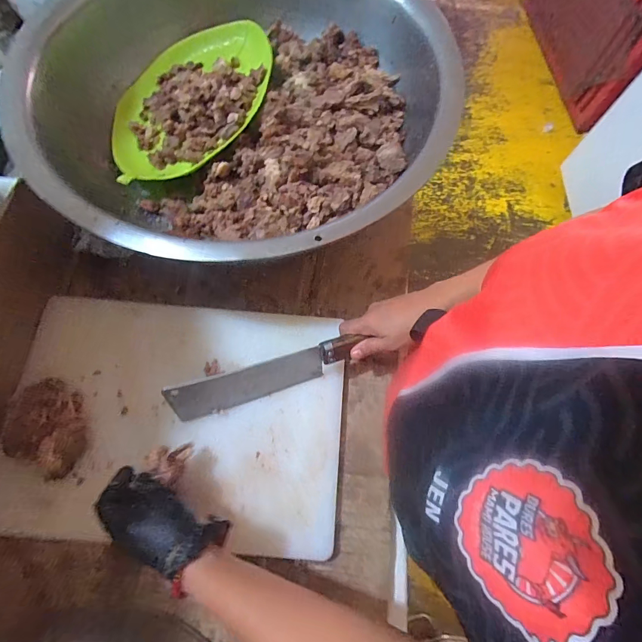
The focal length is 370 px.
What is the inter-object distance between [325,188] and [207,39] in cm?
46.3

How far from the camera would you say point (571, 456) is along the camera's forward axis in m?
0.159

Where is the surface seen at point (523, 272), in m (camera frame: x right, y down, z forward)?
(0.132, -0.032, 0.241)

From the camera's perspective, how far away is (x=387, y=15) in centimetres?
64.4

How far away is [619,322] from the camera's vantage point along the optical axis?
175 millimetres

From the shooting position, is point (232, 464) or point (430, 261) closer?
point (232, 464)

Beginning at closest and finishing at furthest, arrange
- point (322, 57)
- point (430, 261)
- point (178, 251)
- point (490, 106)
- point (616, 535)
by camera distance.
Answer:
point (616, 535) < point (178, 251) < point (322, 57) < point (430, 261) < point (490, 106)

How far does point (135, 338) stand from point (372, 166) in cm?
43.9

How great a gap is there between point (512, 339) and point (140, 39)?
3.708 feet

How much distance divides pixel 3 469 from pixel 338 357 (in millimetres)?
448

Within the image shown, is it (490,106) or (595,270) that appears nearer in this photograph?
(595,270)

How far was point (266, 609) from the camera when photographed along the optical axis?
323 millimetres

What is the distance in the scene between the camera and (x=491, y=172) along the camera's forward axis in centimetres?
168.0

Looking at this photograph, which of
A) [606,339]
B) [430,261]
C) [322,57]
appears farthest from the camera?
[430,261]

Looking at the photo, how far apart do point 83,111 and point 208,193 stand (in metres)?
0.249

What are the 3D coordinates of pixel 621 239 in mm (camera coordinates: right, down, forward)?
(157, -42, 192)

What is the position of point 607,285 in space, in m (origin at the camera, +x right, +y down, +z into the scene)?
(0.145, -0.018, 0.187)

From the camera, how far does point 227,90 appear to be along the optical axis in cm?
63.1

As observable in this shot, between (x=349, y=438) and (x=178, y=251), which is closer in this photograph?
(x=178, y=251)

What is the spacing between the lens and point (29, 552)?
478 millimetres

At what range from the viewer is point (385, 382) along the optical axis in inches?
21.16

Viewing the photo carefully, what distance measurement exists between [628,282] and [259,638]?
1.192ft

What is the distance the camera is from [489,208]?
5.302ft
